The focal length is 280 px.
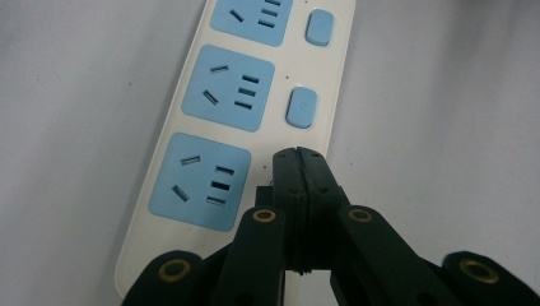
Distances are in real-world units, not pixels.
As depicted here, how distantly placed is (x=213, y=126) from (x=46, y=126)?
93 mm

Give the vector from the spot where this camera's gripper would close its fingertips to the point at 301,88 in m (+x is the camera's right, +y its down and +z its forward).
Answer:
(0.004, -0.036, 0.010)

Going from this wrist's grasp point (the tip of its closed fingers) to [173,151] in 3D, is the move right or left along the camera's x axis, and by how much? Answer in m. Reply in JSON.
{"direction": "left", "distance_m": 0.049}

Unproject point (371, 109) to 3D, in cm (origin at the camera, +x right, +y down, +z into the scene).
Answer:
(5.8, -2.6, 15.9)

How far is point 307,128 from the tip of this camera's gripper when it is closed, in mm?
22

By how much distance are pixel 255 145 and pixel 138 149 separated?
0.217ft

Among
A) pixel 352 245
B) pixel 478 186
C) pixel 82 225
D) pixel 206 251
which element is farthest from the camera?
pixel 478 186

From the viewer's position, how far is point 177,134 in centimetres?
11.6

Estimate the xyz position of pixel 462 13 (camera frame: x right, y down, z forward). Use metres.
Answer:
(0.126, -0.091, 0.179)

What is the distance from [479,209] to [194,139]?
16.0 centimetres

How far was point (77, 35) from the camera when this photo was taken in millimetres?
151

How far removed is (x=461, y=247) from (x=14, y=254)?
0.225 metres

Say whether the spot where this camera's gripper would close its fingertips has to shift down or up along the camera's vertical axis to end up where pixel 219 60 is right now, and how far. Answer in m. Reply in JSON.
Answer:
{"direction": "up", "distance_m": 0.049}

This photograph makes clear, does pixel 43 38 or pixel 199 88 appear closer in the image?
pixel 199 88

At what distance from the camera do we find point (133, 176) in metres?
0.139

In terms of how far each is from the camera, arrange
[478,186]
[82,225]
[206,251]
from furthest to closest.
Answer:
[478,186] > [82,225] > [206,251]

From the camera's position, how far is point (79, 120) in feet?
0.466

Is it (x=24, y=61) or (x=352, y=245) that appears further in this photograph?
(x=24, y=61)

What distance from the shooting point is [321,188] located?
0.078m

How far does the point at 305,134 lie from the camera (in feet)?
0.400

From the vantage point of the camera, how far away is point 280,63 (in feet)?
0.414

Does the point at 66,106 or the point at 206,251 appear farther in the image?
the point at 66,106

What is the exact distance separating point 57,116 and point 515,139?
259mm

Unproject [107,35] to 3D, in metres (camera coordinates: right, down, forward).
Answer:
(-0.090, -0.066, 0.152)

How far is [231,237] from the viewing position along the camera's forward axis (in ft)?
0.363

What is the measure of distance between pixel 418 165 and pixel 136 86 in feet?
0.531

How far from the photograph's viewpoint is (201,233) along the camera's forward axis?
110 millimetres
